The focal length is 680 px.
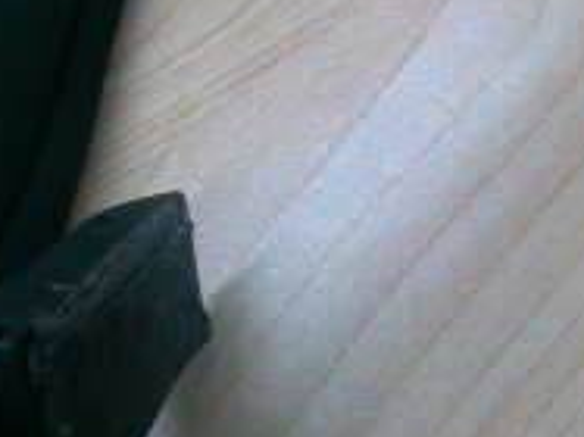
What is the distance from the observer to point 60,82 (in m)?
0.116

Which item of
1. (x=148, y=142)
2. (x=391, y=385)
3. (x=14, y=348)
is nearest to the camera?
(x=14, y=348)

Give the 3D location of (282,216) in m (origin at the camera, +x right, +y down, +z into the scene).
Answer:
(-0.001, 0.000, 0.109)

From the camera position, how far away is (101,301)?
70mm

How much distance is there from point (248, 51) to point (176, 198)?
4.6cm

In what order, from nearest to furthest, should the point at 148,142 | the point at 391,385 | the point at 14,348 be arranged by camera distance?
the point at 14,348 < the point at 391,385 < the point at 148,142

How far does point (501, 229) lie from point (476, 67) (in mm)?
31

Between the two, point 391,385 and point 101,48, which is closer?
point 391,385

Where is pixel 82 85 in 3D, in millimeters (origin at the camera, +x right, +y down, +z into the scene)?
(-32, -21, 118)

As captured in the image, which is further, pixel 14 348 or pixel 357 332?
pixel 357 332

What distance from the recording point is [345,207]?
4.23 inches

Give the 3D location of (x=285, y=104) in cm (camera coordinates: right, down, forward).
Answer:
(0.0, -1.9, 11.8)

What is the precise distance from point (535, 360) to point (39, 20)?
93 millimetres

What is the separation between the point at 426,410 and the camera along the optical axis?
3.59 inches

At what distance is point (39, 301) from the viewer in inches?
2.60

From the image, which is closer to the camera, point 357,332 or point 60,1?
point 357,332

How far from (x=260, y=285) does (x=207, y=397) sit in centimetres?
1.8

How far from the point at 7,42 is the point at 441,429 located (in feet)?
0.286

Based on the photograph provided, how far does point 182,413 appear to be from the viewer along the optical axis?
0.098m

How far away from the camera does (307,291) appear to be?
102 mm

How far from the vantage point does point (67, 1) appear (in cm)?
12.1

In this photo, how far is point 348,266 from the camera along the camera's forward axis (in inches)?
4.05

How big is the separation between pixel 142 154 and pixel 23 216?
0.021 metres
